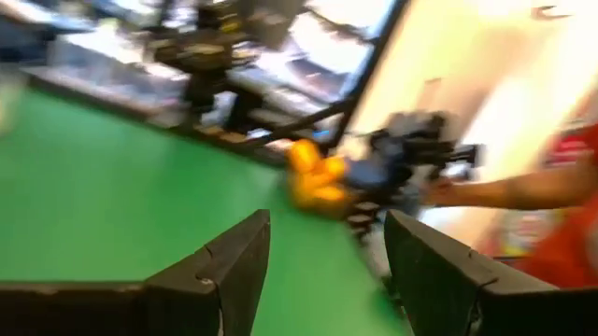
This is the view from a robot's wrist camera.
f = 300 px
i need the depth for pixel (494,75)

About 2673 mm.

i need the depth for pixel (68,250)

About 303 mm.

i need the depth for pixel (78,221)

About 342 mm.

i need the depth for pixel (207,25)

About 557 mm.

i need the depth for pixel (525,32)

About 2520 mm.

